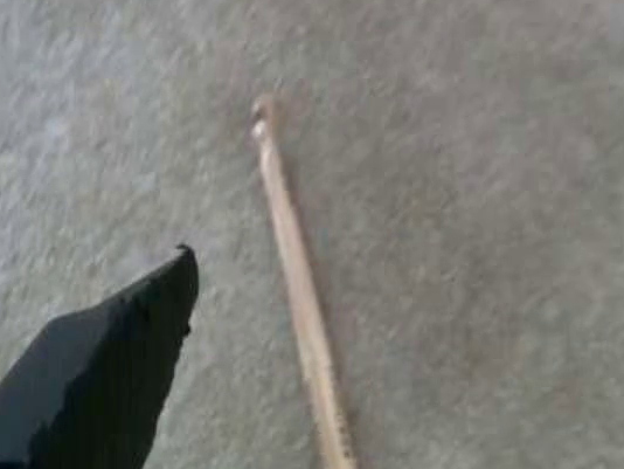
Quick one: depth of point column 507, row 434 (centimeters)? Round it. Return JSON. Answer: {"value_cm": 27}
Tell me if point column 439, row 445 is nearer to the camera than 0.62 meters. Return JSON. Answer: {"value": true}
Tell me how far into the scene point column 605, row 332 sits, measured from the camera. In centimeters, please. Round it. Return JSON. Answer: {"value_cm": 29}
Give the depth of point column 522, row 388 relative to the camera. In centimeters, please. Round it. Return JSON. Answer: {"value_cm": 28}
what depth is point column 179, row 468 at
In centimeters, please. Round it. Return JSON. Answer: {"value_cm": 28}
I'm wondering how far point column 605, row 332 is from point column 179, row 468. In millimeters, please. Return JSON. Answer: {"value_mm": 229}
